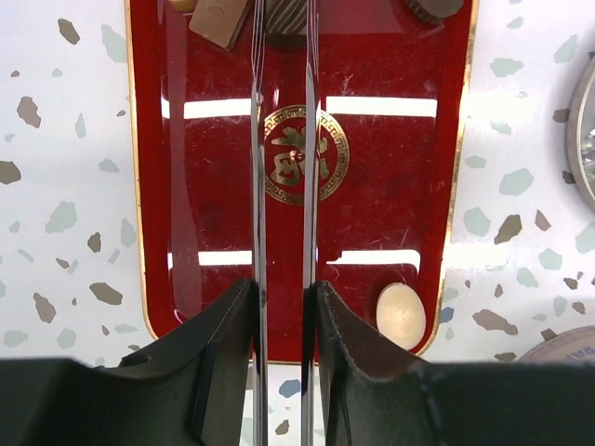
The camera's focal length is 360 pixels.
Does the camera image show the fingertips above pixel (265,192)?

no

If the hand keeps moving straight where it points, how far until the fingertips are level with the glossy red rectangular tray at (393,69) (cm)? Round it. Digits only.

11

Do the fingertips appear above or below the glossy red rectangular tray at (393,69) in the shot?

below

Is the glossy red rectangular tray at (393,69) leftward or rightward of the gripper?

right

